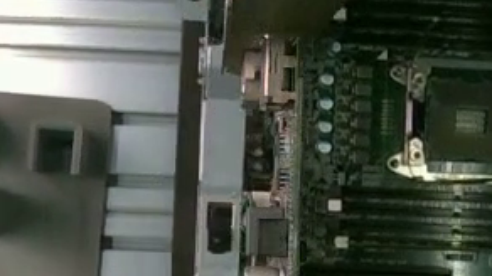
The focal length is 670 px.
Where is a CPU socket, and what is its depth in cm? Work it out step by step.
Position in the image: (470, 110)
Opposite edges: (463, 179), (468, 61)
Span in pixels = sqrt((468 - 463)^2 + (179 - 61)^2) = 118 px
True span ≈ 7.3 cm
Depth = focal length * true span / span in pixels = 670 * 7.3 / 118 = 41.4 cm
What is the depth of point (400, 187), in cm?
40.8
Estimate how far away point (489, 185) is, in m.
0.41
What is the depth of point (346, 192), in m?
0.41
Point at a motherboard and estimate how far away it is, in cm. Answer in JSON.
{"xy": [486, 185], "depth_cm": 40.9}
